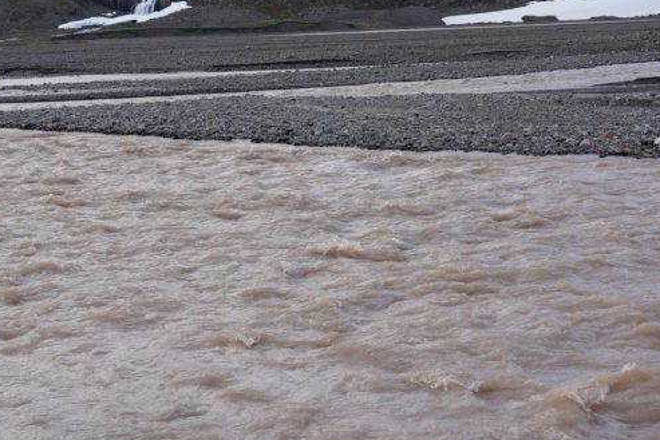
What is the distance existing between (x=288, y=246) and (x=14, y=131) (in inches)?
465

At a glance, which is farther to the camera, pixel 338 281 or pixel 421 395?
pixel 338 281

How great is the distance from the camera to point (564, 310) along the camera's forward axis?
342 inches

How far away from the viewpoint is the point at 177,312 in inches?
356

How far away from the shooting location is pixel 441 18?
6084cm

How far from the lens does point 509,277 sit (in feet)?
31.8

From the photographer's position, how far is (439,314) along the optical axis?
28.7 ft

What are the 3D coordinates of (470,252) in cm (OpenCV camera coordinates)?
(134, 31, 1068)

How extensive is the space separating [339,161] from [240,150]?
2231mm

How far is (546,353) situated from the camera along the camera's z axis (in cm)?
778

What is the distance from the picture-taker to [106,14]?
69379 millimetres

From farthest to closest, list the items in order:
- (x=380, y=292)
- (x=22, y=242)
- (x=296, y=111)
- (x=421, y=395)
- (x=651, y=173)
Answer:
(x=296, y=111) > (x=651, y=173) > (x=22, y=242) > (x=380, y=292) > (x=421, y=395)

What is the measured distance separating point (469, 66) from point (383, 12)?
30316 millimetres

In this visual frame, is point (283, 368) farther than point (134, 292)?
No

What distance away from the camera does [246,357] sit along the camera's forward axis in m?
7.93

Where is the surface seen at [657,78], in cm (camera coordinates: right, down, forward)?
(761, -330, 2591)

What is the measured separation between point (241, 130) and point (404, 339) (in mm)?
11850

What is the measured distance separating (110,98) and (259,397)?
20974 mm

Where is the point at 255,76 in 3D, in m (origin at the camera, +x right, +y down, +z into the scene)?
(-2.19, -4.19, 32.38)

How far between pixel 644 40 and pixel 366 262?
102 ft

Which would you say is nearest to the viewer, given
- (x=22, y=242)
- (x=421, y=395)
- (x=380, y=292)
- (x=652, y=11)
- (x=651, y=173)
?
(x=421, y=395)

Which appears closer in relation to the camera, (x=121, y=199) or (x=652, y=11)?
(x=121, y=199)

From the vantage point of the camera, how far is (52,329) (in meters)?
8.70
